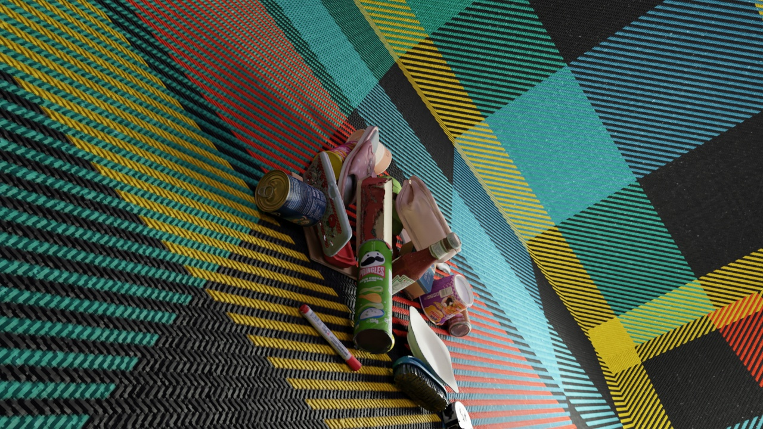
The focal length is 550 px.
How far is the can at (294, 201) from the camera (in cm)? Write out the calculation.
Opposite edges: (258, 183), (322, 215)
Actual span ≈ 12.8 cm
Apparent span = √((322 − 258)² + (215 − 183)²) = 72 px
Distance from the camera = focal length × actual span ÷ apparent span = 550 × 12.8 ÷ 72 = 97.8 cm
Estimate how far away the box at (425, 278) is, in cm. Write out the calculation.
Opposite edges: (409, 241), (412, 300)
Actual span ≈ 14.1 cm
Apparent span = √((412 − 409)² + (300 − 241)²) = 59 px
Distance from the camera = focal length × actual span ÷ apparent span = 550 × 14.1 ÷ 59 = 131.4 cm
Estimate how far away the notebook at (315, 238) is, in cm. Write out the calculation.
Opposite edges: (291, 174), (356, 270)
Actual span ≈ 23.3 cm
Apparent span = √((356 − 291)² + (270 − 174)²) = 116 px
Distance from the camera = focal length × actual span ÷ apparent span = 550 × 23.3 ÷ 116 = 110.5 cm
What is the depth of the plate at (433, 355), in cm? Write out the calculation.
Opposite edges: (410, 306), (457, 392)
Actual span ≈ 20.4 cm
Apparent span = √((457 − 410)² + (392 − 306)²) = 98 px
Distance from the camera = focal length × actual span ÷ apparent span = 550 × 20.4 ÷ 98 = 114.5 cm
